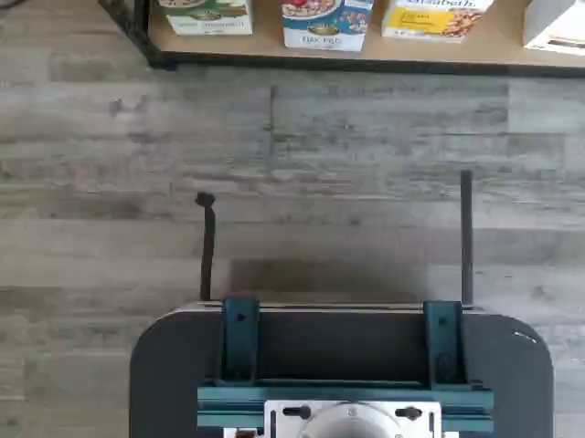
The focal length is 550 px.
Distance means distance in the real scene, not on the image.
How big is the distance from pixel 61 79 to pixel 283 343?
672mm

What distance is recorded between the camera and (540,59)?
910 mm

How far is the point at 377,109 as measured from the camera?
98.7cm

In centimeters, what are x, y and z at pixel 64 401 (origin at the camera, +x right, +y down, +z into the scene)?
(-42.0, 30.8, 98.9)

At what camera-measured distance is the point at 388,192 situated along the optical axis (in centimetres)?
98.4

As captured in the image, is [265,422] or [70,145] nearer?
[265,422]

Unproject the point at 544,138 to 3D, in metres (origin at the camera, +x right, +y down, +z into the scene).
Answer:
(0.432, -0.161, 0.983)

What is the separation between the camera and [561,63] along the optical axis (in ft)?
3.00

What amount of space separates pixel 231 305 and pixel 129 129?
505mm

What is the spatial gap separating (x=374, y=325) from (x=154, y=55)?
0.59 meters

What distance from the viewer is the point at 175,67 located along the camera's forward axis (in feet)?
3.23

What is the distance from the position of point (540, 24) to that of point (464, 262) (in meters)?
0.40

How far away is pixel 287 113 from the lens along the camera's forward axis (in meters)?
0.99

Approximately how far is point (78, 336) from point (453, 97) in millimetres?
795

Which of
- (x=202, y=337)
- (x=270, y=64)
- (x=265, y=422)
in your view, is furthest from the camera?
(x=270, y=64)

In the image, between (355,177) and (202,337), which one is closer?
(202,337)

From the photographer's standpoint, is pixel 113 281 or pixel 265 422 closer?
pixel 265 422

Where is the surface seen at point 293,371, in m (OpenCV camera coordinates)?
(-0.008, 0.171, 0.662)

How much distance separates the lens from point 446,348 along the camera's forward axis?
64.1 centimetres

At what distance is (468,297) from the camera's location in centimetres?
98.0

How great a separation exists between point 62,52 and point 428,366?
83.3 centimetres

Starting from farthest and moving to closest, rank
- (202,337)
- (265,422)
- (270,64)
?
(270,64) → (202,337) → (265,422)

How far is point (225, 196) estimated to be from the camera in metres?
0.99
